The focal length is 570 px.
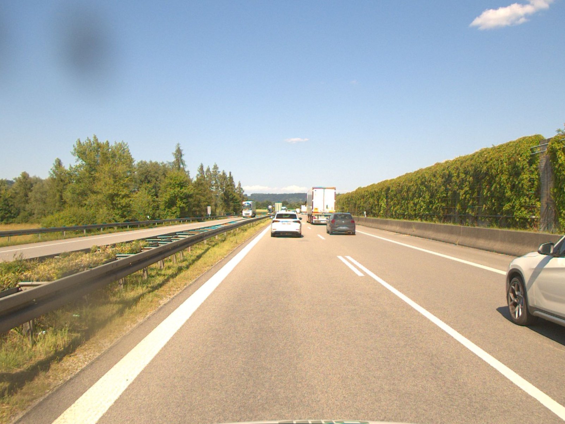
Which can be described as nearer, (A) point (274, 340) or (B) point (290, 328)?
(A) point (274, 340)

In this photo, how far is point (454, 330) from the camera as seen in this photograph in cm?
725

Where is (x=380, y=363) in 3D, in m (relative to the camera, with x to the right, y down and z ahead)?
(0.98, 1.44, 5.67)

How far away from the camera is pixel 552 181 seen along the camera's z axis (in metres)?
22.3

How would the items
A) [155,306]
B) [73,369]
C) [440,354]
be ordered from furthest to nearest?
[155,306], [440,354], [73,369]

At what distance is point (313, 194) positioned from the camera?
2460 inches

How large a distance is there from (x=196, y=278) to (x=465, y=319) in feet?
20.5

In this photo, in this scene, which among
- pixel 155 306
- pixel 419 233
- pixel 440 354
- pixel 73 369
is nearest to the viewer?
pixel 73 369

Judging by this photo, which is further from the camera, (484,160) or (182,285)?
(484,160)

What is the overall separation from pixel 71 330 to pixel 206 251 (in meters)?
12.2

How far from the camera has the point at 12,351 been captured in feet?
18.5

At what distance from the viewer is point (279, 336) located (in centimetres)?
685

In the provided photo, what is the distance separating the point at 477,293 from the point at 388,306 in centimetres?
251

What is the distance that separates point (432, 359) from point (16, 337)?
4.45 metres

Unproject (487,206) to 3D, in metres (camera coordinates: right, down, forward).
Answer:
(10.70, -0.27, 29.48)

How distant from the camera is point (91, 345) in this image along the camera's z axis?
20.9 ft

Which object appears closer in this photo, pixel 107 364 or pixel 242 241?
pixel 107 364

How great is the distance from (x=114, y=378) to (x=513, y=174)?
78.2ft

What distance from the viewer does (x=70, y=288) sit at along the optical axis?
22.1 feet

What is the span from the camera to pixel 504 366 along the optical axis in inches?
218

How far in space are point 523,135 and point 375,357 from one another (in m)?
21.8

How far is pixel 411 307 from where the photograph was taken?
885 centimetres

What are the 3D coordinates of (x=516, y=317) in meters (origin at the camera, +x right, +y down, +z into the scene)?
(3.35, 1.44, 8.09)
